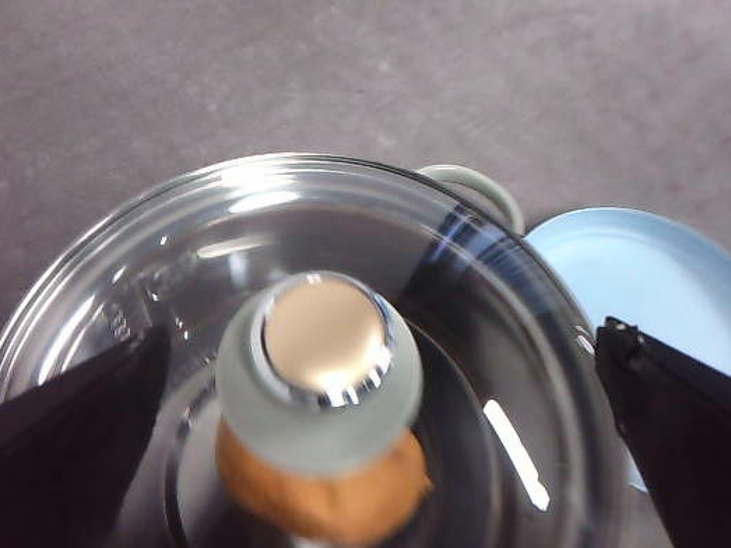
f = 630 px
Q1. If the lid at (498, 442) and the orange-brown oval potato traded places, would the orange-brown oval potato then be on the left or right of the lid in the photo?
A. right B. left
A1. A

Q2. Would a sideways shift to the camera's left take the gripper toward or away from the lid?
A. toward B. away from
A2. B

